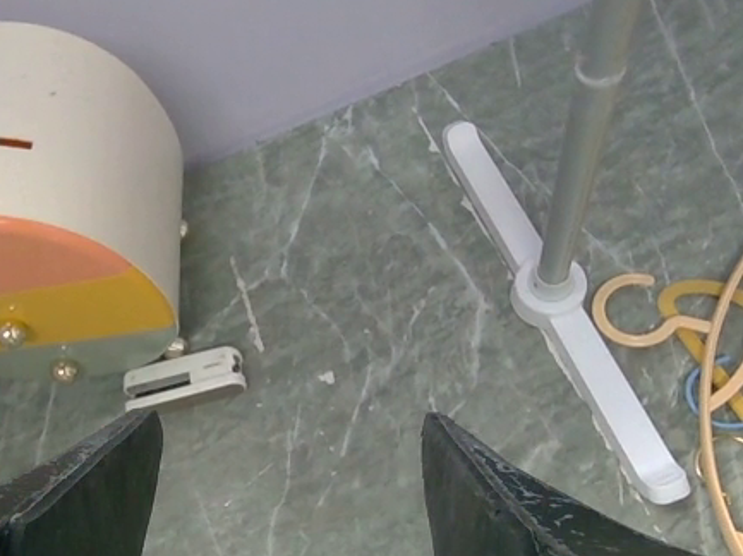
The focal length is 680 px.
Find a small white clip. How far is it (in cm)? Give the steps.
Position in the image: (184, 376)
Edges: (123, 391), (240, 365)
Apparent span = √((240 - 123)² + (391 - 365)²) = 120 px
Physical span ≈ 10.4 cm
Depth = focal length × physical span / apparent span = 680 × 10.4 / 120 = 58.9 cm
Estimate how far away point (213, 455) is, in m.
0.57
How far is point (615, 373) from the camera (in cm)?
51.4
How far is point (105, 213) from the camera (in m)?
0.43
